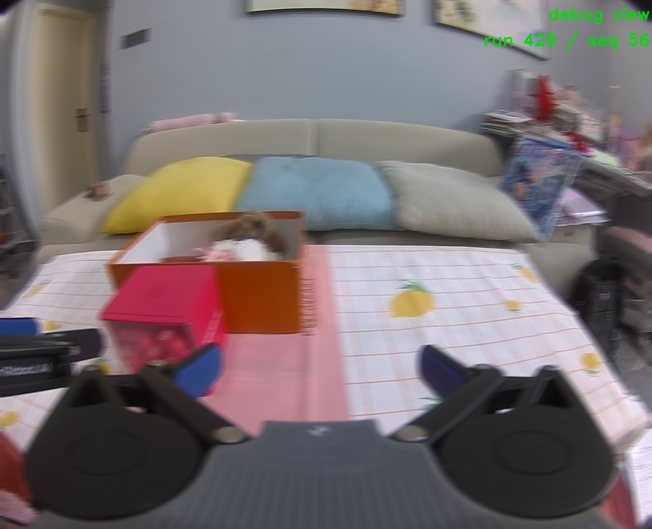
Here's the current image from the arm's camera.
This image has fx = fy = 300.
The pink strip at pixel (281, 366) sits 37.6cm from the camera.
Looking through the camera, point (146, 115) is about 130.2cm away.
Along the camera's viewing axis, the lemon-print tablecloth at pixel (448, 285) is 54.6cm out.
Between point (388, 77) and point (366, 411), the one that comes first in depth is point (366, 411).
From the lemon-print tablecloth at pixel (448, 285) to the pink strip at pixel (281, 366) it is 35.1cm.
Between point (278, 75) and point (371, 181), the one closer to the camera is point (371, 181).
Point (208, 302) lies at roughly 33.5cm from the camera.
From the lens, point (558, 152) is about 68.8cm away.
